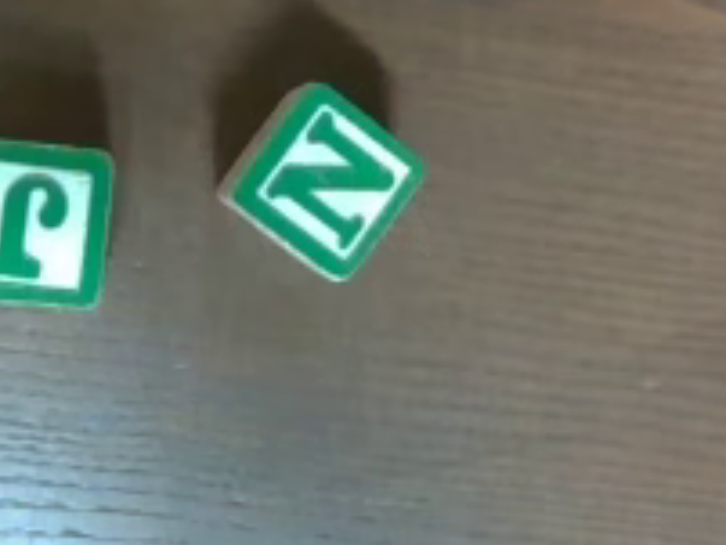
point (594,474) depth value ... 278 millimetres
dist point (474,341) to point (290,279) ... 45 millimetres
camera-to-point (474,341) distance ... 269 millimetres
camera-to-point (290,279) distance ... 260 millimetres
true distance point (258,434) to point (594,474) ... 79 millimetres
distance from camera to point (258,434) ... 261 millimetres
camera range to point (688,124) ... 275 millimetres
